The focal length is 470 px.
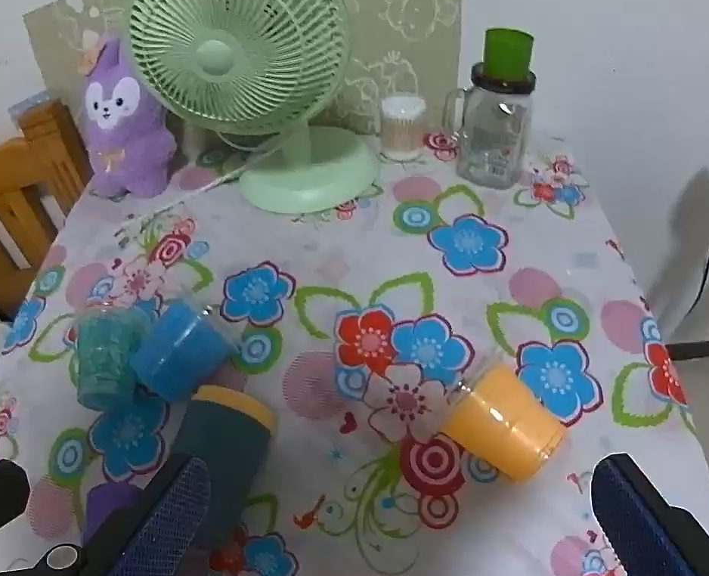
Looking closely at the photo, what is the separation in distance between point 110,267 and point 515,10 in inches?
23.04

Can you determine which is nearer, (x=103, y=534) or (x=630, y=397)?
(x=103, y=534)

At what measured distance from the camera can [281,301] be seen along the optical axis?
0.439m

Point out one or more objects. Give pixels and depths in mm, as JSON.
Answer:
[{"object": "orange cup", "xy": [502, 427], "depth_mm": 282}]

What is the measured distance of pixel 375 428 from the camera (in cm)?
34.3

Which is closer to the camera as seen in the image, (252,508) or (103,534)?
(103,534)

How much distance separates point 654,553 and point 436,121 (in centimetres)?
63.1

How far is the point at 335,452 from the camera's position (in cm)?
33.7

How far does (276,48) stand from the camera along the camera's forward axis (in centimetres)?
33.8

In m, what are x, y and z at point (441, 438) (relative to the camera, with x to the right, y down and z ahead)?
(0.065, 0.114, 0.334)

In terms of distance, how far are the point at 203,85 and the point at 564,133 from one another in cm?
51.8

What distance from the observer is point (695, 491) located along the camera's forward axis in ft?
0.905

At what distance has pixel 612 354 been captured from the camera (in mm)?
373

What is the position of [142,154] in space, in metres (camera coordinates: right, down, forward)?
(-0.274, -0.173, 0.537)

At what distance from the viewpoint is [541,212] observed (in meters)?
0.503

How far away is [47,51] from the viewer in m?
0.501

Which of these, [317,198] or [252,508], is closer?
[252,508]

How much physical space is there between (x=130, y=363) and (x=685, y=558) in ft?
1.233
